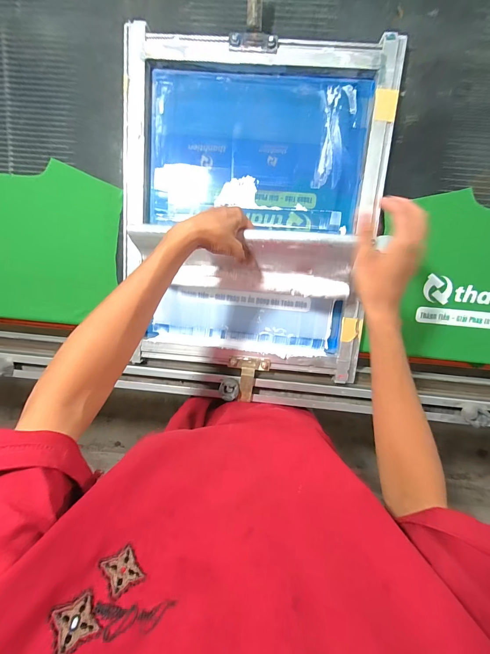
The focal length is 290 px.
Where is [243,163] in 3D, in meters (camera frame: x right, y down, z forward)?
(-0.004, -0.310, 0.547)

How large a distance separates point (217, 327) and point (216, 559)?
39.6cm

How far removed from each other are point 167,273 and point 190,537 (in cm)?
27.8

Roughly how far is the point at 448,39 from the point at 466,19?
37mm

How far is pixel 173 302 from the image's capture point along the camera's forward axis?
592 millimetres

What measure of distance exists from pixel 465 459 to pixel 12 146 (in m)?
2.253

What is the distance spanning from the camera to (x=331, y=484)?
0.342 meters

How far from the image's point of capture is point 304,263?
1.511 ft

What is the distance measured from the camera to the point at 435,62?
1.659 feet

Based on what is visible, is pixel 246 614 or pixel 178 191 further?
pixel 178 191

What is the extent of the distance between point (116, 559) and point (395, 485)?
31.3 cm

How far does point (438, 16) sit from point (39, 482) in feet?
2.814

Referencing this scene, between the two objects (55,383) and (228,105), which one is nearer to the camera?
(55,383)

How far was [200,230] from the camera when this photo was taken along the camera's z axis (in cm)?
36.0

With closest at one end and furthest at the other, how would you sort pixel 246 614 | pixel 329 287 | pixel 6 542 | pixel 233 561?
pixel 6 542 < pixel 246 614 < pixel 233 561 < pixel 329 287

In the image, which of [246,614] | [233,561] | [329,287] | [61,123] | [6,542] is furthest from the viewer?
[61,123]

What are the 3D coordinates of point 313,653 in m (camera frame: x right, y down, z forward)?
(0.045, 0.216, 0.190)

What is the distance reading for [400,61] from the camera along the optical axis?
0.484 meters

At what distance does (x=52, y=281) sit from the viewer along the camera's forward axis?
860mm

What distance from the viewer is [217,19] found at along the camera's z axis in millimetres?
514

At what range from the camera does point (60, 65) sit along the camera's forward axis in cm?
56.3

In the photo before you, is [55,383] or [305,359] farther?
[305,359]

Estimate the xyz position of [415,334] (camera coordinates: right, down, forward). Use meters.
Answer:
(0.355, 0.016, 0.601)
